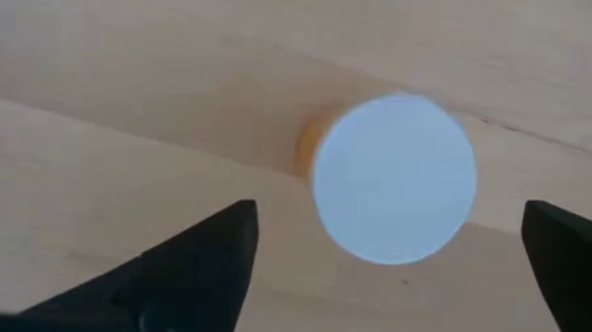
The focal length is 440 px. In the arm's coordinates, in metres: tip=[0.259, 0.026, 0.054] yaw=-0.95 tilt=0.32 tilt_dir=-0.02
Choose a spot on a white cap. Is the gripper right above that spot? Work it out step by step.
White cap: at (395, 179)
Spot straight below the gripper: (392, 208)
Error right in the image ≈ 0.001 m
Error up in the image ≈ 0.008 m
Image right, in the arm's axes = (cos(yaw), sin(yaw)) = (cos(-0.95), sin(-0.95)) = (0.582, -0.813)
Image up, in the arm's axes = (-sin(yaw), cos(yaw)) = (0.813, 0.582)
Move = error right × image right + error up × image up = 0.001 × (0.582, -0.813) + 0.008 × (0.813, 0.582) = (0.007, 0.004) m
New position = tip + move = (0.259, 0.026) + (0.007, 0.004) = (0.266, 0.030) m
Length of the move = √(0.007² + 0.004²) = 0.008 m
Lined up (within 0.02 m)? 0.008 < 0.02, so yes
